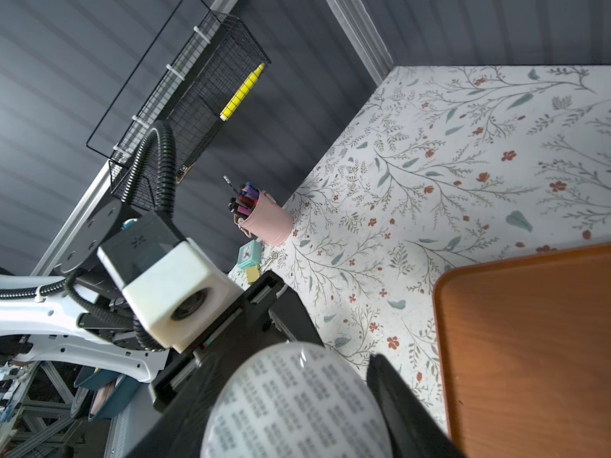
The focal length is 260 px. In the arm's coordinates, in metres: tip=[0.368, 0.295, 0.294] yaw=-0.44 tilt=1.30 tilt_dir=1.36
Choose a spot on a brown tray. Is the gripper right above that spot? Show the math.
Brown tray: pixel (558, 325)
Spot straight below the gripper: (484, 442)
Gap right in the picture ~ 0.100 m
Gap up in the picture ~ 0.077 m
Picture right, in the arm's axes = (cos(yaw), sin(yaw)) = (cos(-0.44), sin(-0.44)) = (0.905, -0.426)
Picture up, in the arm's axes = (-sin(yaw), cos(yaw)) = (0.426, 0.905)
Move = gap right * picture right + gap up * picture up = 0.100 * (0.905, -0.426) + 0.077 * (0.426, 0.905) = (0.123, 0.027) m
New position = tip + move = (0.368, 0.295) + (0.123, 0.027) = (0.491, 0.322) m
Length of the move = sqrt(0.123**2 + 0.027**2) = 0.126 m
Lined up (within 0.02 m)? 0.126 >= 0.02, so no
